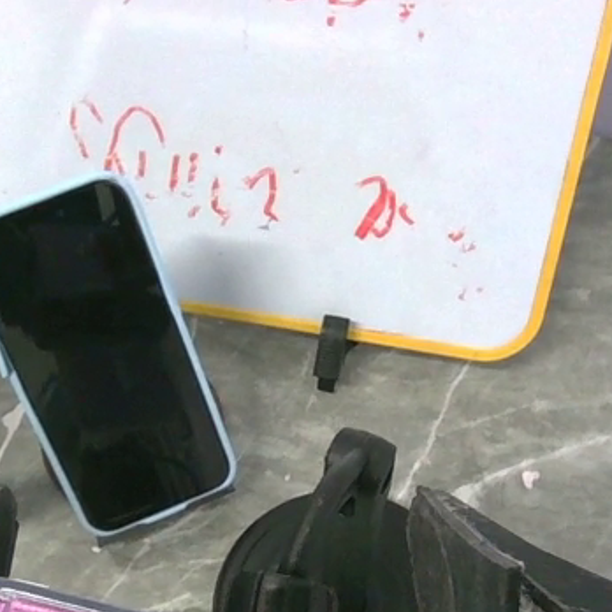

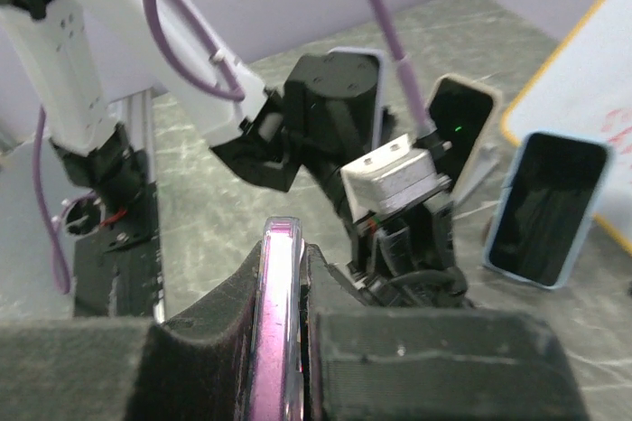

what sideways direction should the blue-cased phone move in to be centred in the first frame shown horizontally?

right

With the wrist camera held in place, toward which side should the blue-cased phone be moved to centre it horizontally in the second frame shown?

left

